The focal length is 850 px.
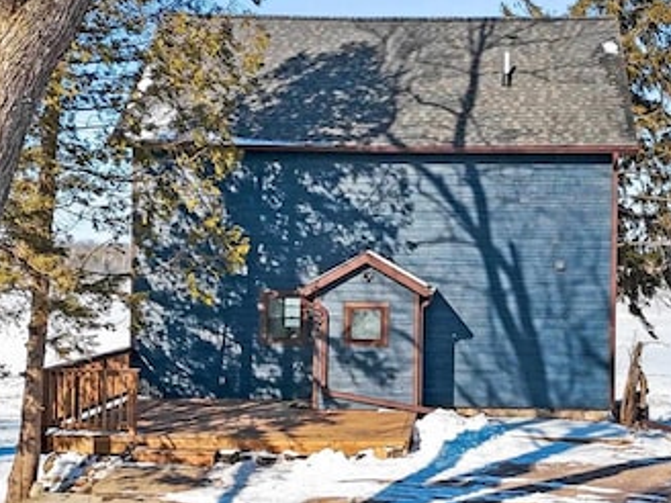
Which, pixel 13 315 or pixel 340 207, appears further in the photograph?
pixel 340 207

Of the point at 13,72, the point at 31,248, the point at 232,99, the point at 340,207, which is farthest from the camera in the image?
the point at 340,207

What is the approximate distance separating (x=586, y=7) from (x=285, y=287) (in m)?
10.1

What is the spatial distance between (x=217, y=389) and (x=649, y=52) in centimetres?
1151

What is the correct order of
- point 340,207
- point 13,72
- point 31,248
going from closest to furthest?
point 13,72
point 31,248
point 340,207

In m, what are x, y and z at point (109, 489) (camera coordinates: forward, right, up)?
(9.13, -2.32, -2.48)

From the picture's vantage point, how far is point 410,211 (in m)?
13.6

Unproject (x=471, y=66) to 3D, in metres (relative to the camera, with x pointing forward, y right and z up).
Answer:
(15.39, 2.48, 3.36)

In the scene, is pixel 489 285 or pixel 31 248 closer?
pixel 31 248

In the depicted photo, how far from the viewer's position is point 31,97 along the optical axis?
14.9 feet

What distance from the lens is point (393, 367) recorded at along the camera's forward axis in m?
13.1

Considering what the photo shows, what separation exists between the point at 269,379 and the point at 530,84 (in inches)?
264

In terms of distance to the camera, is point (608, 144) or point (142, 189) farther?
point (608, 144)

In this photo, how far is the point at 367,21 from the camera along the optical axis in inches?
669

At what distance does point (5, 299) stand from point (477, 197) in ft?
22.9

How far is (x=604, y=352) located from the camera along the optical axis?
1308 cm

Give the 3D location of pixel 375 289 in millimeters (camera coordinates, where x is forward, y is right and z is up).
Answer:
(13147, 629, -582)

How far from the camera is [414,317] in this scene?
42.9 ft

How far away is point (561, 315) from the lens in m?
13.2

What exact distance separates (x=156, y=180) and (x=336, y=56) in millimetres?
6630

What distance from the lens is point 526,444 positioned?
11.1 metres

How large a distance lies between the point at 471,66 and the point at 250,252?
530 cm

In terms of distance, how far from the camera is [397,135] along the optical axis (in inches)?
543
